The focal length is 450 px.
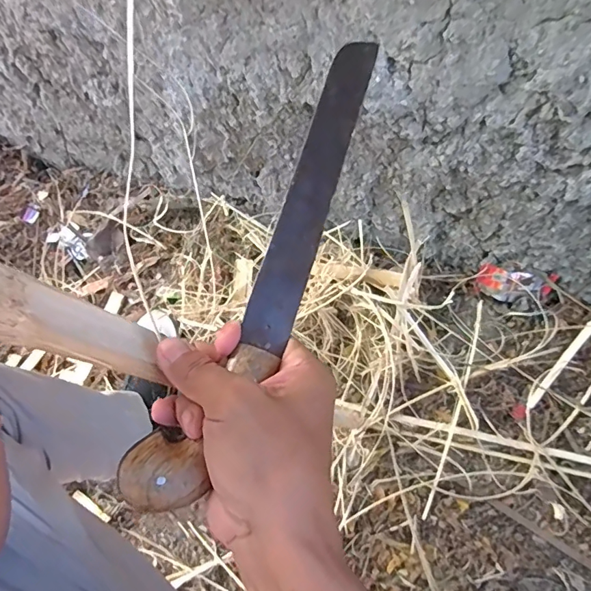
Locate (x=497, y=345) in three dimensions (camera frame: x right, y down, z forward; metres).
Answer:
(0.335, 0.083, 0.750)

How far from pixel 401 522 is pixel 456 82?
0.622m

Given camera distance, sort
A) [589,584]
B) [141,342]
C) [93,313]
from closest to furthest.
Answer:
[93,313]
[141,342]
[589,584]

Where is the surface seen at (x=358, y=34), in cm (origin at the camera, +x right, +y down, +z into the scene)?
(7.9, -32.7, 56.7)

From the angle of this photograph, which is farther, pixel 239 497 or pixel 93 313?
pixel 93 313

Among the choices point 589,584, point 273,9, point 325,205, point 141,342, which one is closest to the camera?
point 141,342

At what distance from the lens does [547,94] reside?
0.537 metres

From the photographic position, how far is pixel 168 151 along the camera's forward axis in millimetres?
877

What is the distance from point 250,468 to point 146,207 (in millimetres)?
836

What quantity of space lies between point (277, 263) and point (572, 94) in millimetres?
467

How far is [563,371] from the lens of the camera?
2.454 ft

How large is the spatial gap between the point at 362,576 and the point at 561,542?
0.966 ft

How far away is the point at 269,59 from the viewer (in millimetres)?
634

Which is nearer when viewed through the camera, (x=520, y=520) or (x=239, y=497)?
(x=239, y=497)

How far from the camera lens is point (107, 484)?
76.6cm

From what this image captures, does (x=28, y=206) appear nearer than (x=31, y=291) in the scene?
No

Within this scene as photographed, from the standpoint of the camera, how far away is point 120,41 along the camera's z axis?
71.8cm

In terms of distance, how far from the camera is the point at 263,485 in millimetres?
192

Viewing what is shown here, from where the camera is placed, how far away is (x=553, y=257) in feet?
2.347

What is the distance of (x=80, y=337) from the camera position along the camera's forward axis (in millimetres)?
206

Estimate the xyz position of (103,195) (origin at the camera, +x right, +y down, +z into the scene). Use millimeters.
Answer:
(-419, -219, 988)

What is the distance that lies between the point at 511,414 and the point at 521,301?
7.47 inches

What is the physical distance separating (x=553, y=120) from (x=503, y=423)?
456 mm
